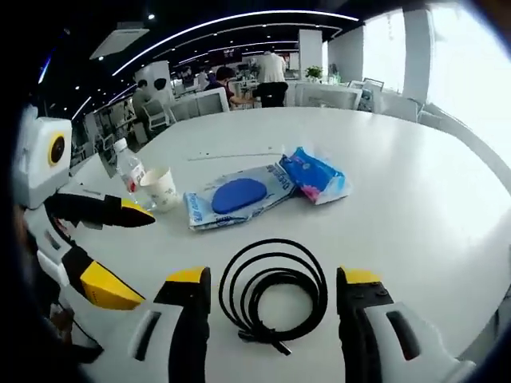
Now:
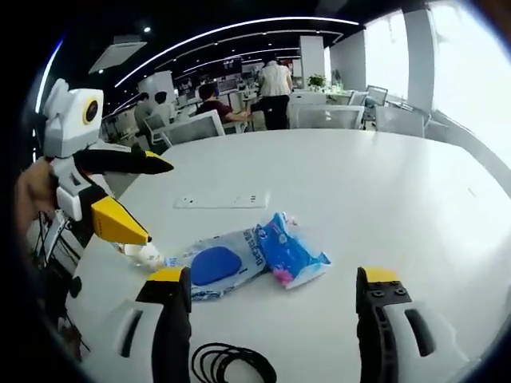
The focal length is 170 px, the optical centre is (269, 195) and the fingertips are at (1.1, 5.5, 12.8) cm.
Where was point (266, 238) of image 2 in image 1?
[292, 164]
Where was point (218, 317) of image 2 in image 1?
[247, 238]
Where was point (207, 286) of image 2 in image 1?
[232, 213]
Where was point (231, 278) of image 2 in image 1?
[258, 202]
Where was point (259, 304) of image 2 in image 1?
[289, 223]
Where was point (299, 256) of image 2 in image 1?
[324, 174]
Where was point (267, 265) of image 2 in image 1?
[295, 186]
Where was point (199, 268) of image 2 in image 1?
[222, 197]
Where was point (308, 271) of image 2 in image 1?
[334, 185]
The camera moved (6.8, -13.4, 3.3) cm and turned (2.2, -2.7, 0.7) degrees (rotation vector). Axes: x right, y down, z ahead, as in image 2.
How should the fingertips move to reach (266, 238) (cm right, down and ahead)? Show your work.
In image 1: (292, 164)
Lens distortion: small
Without the rotation = (292, 164) rotated by (-2.2, 2.7, -0.7) degrees = (300, 170)
Shift in y = 170 - 238 = -68 px
Pixels from centre = 170 - 195 = -25 px
Depth = (focal length · move down - pixels from centre · move ahead) / shift = (170 · (-13.4) - (-25) · 3.3) / (-68) = (-2278 - (-82.5)) / (-68) = -2195.5 / (-68) = 32.3 cm
Right of the camera ≈ -0.6 cm
Down from the camera ≈ 8.4 cm
Offset = (right, down, depth) - fingertips = (-0.6, 8.4, 32.3) - (1.1, 5.5, 12.8) = (-1.7, 2.9, 19.5) cm
Between the fingers? no
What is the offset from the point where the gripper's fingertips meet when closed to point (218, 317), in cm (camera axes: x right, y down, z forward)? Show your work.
In image 1: (247, 238)
Lens distortion: too large to triangulate
Estimated depth ≈ 23.7 cm
Right of the camera ≈ -9.2 cm
Down from the camera ≈ 22.0 cm
Offset = (right, down, depth) - fingertips = (-9.2, 22.0, 23.7) - (1.1, 5.5, 12.8) = (-10.3, 16.5, 10.9) cm
Between the fingers? no
